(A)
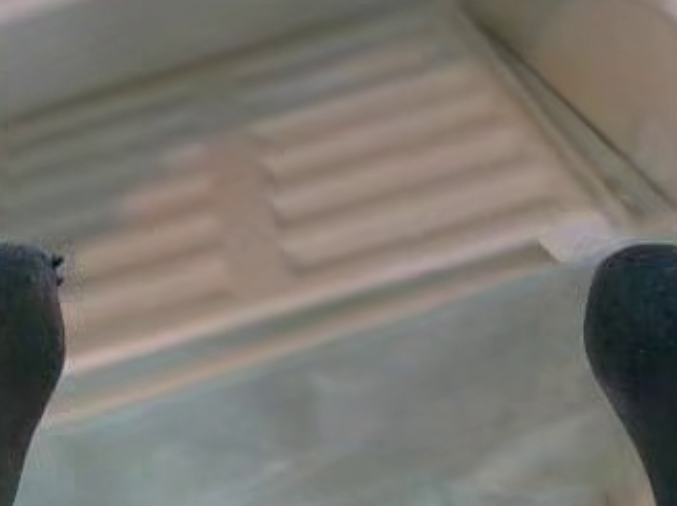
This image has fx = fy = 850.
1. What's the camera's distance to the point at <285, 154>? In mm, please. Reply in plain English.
It's 443 millimeters away.
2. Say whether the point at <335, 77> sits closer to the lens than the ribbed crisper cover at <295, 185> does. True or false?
false
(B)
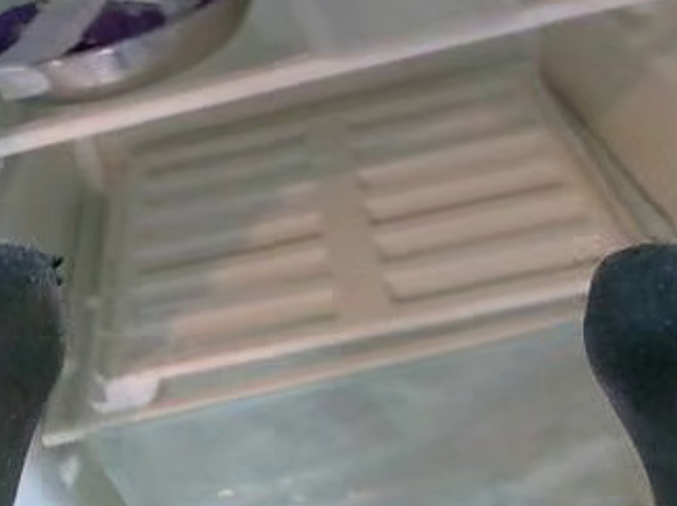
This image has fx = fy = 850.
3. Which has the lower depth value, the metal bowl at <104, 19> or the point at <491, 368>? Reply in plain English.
That's the metal bowl at <104, 19>.
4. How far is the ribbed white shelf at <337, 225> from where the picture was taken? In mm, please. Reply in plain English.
I'd estimate 527 millimeters.
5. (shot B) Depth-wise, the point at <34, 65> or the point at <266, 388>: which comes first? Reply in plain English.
The point at <34, 65> is closest.
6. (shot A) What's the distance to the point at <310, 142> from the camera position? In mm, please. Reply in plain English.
It's about 447 millimeters away.
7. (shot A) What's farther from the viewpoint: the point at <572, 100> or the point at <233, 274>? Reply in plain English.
It would be the point at <572, 100>.
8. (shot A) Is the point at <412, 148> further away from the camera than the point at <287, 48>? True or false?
false
